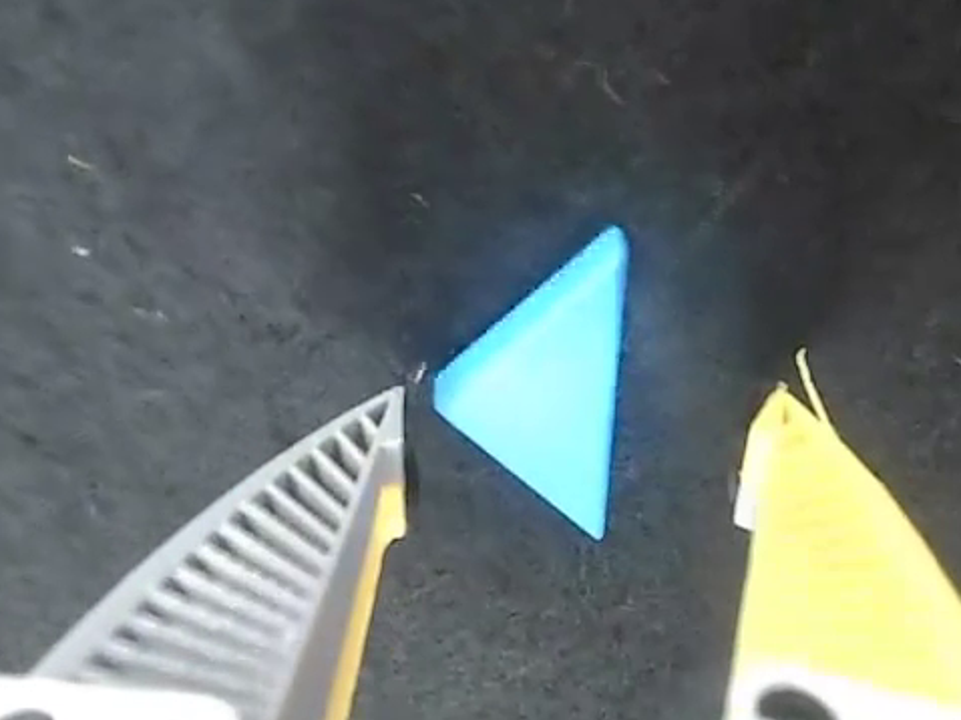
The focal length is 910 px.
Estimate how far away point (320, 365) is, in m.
0.127
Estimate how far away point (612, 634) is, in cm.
15.5
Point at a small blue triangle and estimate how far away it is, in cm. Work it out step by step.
Location: (543, 383)
Edges: (442, 368), (618, 384)
Size in pixels = sqrt((618 - 442)**2 + (384 - 368)**2) = 177 px
Physical size ~ 2.4 cm
Depth = focal length * physical size / size in pixels = 910 * 2.4 / 177 = 12.3 cm
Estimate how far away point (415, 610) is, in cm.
15.0
